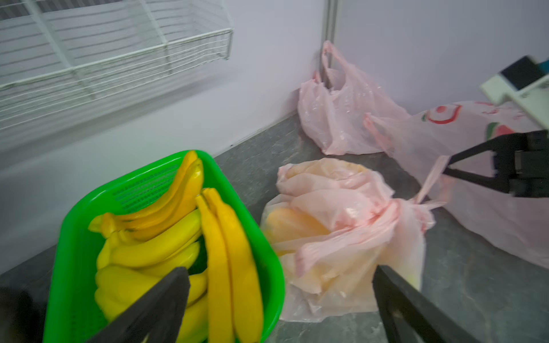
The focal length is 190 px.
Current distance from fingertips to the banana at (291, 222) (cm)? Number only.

20.3

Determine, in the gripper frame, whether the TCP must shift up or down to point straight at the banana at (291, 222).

down

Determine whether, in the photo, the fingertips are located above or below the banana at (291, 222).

below

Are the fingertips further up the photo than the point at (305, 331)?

yes

